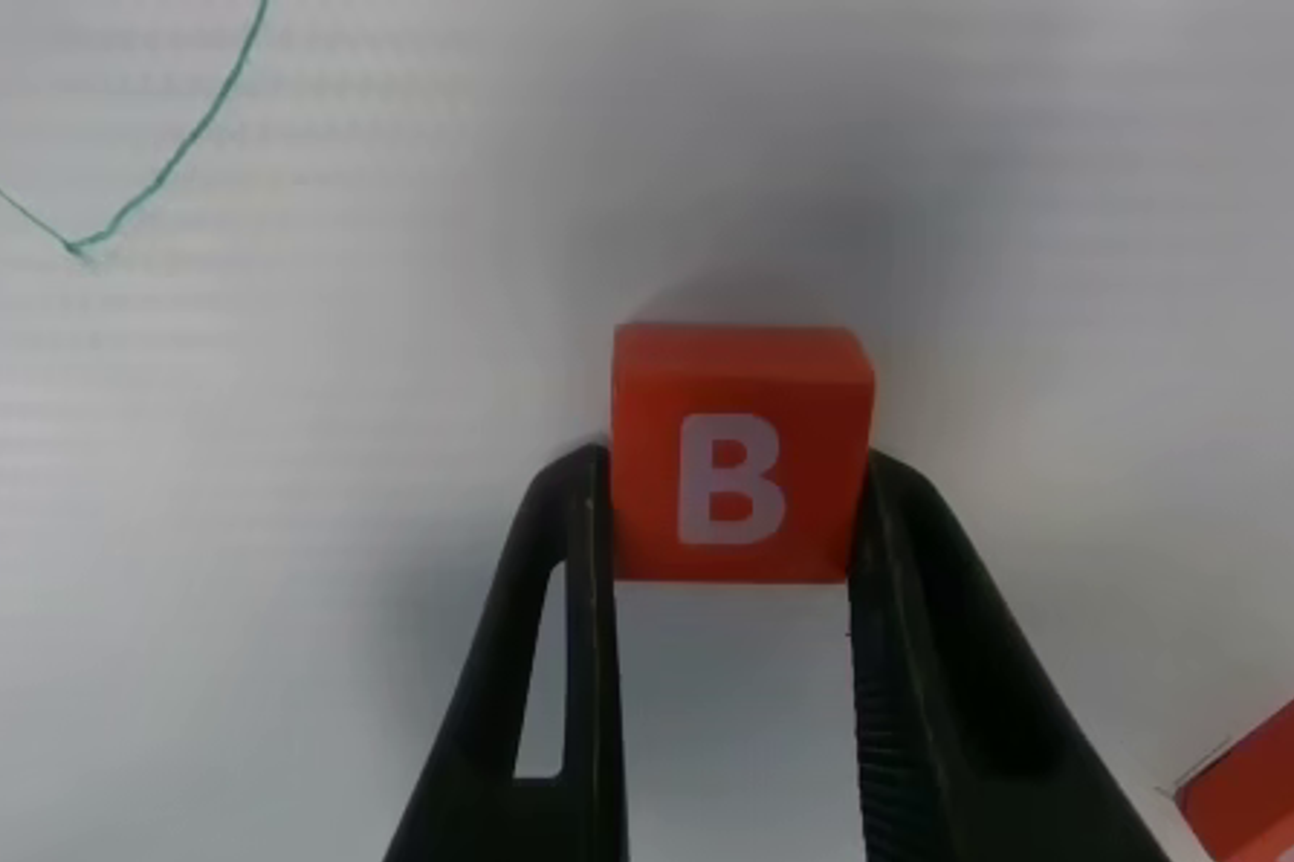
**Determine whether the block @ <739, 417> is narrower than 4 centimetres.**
yes

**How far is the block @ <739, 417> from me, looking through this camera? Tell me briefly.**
The range from the camera to the block @ <739, 417> is 10.6 centimetres.

